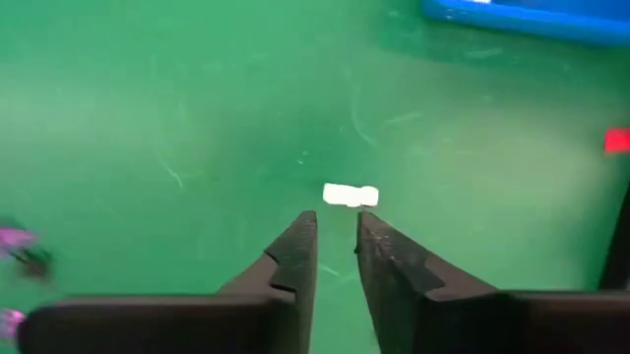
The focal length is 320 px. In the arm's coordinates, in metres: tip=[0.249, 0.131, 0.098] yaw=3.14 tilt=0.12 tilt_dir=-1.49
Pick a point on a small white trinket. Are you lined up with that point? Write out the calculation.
Small white trinket: pixel (350, 195)
Spot straight below the gripper: (333, 166)
Error right in the image ~ 0.012 m
Error up in the image ~ -0.019 m
Image right, in the arm's axes = (cos(yaw), sin(yaw)) = (cos(3.14), sin(3.14)) = (-1.000, 0.002)
Image up, in the arm's axes = (-sin(yaw), cos(yaw)) = (-0.002, -1.000)
Move = error right * image right + error up * image up = 0.012 * (-1.000, 0.002) + (-0.019) * (-0.002, -1.000) = (-0.012, 0.019) m
Goal = tip + move = (0.249, 0.131) + (-0.012, 0.019) = (0.237, 0.150) m
Length of the move = sqrt((-0.012)**2 + 0.019**2) = 0.022 m
Lined up (within 0.02 m)? 0.022 >= 0.02, so no
